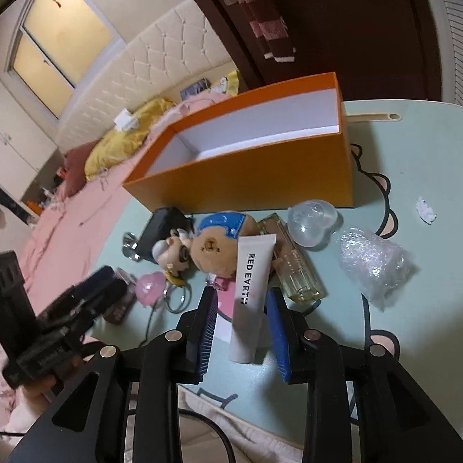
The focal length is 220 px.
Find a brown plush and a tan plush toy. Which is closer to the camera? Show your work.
Brown plush: at (74, 163), depth ≈ 108.5 cm
Tan plush toy: at (214, 243), depth ≈ 16.7 cm
Compare the depths: 16.7 < 108.5
Closer to the camera: tan plush toy
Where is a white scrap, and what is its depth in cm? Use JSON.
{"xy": [426, 213], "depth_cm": 12.3}
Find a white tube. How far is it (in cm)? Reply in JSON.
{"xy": [254, 249], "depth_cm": 15.3}
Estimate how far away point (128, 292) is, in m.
0.228
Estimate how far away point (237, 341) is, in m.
0.132
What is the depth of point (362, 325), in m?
0.115
